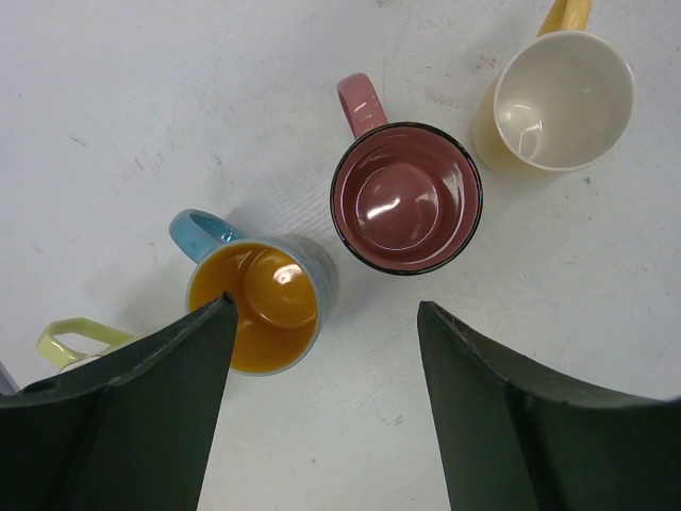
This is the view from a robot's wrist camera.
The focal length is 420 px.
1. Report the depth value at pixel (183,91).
14 inches
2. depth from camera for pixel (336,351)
14 inches
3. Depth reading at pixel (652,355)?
13 inches
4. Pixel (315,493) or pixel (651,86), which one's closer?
pixel (651,86)
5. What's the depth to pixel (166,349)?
4 inches
